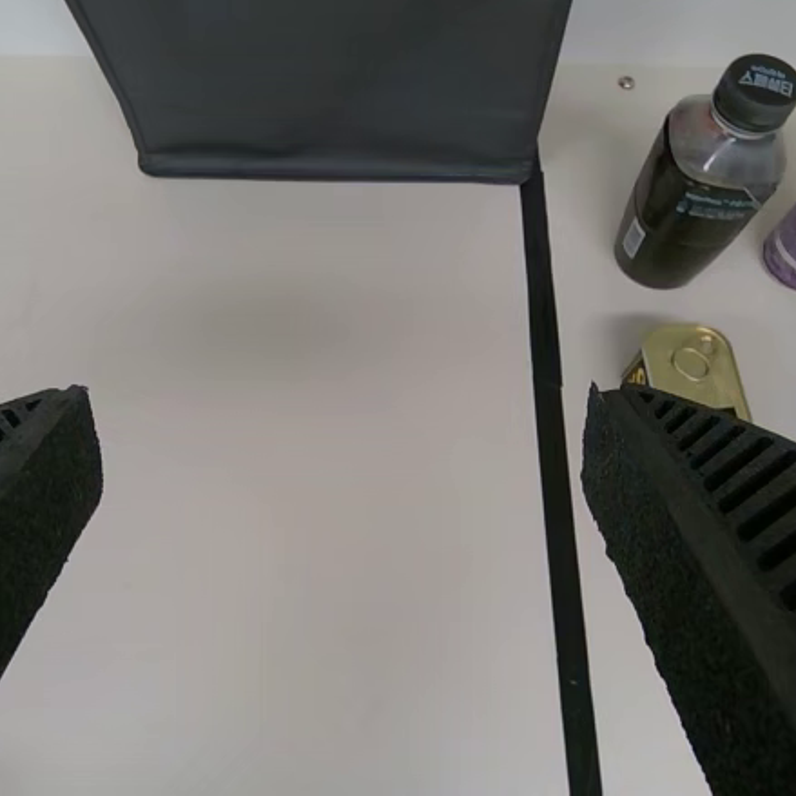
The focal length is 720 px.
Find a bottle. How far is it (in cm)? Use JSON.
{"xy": [715, 162], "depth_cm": 39.5}
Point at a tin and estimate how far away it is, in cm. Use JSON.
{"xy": [684, 359], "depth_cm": 43.2}
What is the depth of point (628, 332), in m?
0.490
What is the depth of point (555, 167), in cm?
54.9
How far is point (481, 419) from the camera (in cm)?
46.2
